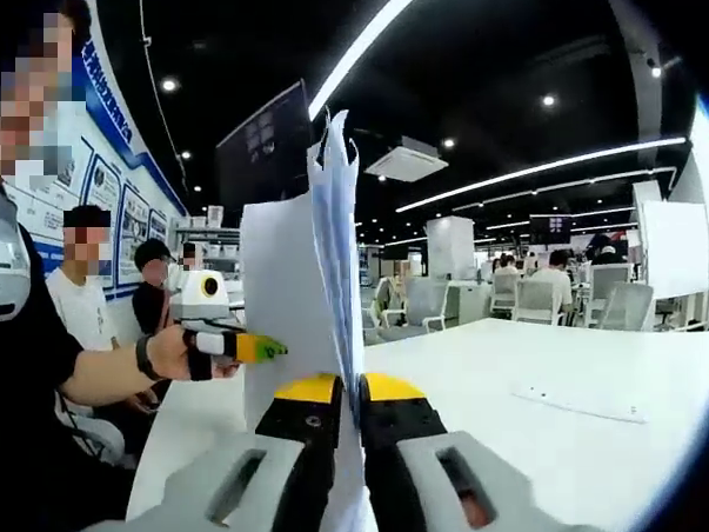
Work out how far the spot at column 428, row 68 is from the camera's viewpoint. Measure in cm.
179.9
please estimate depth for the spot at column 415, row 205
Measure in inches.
207.8
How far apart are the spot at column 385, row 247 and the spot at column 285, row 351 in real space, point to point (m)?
5.653
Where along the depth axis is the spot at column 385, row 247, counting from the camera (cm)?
579.9
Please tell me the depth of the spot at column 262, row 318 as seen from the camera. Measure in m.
0.245
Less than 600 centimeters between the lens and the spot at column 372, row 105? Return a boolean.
True
